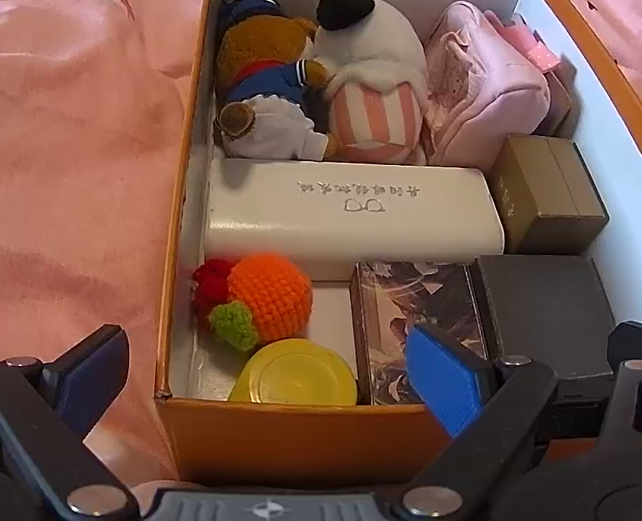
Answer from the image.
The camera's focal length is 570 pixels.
### The pink pouch is how far from the camera in meters? Digits only.
0.290

### Work out how far the point at (231,69) is from the point at (399,124). Give it in meters. Digits only.
0.102

